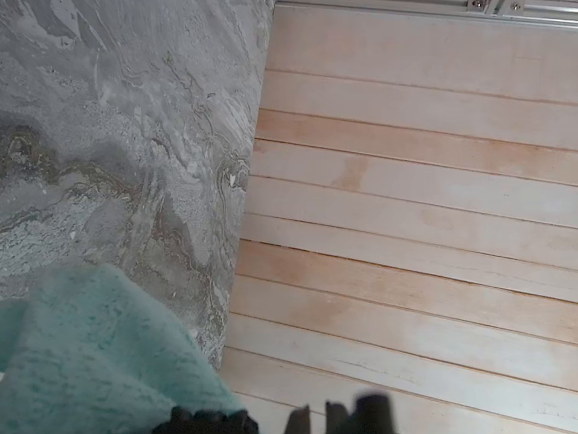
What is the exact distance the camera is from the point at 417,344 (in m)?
0.713

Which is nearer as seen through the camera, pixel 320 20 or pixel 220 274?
pixel 220 274

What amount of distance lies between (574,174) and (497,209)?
0.132 m

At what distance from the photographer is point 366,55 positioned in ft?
2.305

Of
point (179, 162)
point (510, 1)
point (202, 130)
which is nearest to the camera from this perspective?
point (179, 162)

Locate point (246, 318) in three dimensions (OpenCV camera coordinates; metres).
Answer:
(-0.077, 0.177, 0.784)

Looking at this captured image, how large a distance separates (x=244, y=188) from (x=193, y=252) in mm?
161

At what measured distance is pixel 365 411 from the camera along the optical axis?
8.6cm

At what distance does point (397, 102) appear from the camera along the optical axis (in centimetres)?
69.5

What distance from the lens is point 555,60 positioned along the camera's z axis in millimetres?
626

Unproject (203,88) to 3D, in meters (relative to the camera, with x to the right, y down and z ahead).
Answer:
(-0.102, -0.145, 0.491)

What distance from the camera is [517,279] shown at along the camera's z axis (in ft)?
2.187

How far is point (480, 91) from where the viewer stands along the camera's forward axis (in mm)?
659

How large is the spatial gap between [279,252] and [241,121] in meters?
0.253

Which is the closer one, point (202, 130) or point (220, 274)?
point (202, 130)

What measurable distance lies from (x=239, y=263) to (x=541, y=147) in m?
0.563

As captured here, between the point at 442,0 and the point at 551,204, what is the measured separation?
0.367 m

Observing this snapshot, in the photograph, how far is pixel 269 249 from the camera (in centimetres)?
76.7

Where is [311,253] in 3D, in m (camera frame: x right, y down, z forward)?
(0.043, 0.062, 0.749)

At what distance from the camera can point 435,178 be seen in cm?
68.8

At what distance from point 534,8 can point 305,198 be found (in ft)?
1.567

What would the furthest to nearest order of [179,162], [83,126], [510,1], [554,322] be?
[554,322]
[510,1]
[179,162]
[83,126]

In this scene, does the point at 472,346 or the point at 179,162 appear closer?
the point at 179,162
